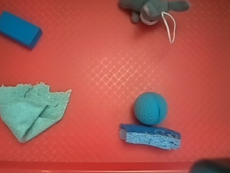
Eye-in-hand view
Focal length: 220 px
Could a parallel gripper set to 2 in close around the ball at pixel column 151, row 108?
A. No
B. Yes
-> B
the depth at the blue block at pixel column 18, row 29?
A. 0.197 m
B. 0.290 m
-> B
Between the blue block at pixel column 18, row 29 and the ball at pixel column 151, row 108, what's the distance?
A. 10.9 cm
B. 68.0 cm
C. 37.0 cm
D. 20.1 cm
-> D
